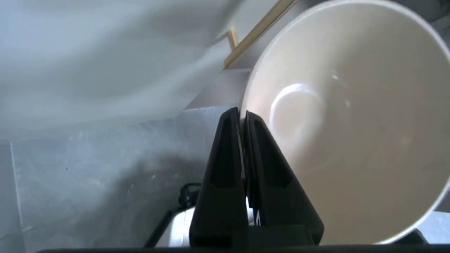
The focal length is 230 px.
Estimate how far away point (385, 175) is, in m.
0.18
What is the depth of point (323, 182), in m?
0.19
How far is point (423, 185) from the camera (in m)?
0.16
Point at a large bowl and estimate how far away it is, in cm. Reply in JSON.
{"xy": [347, 92], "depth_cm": 19.2}
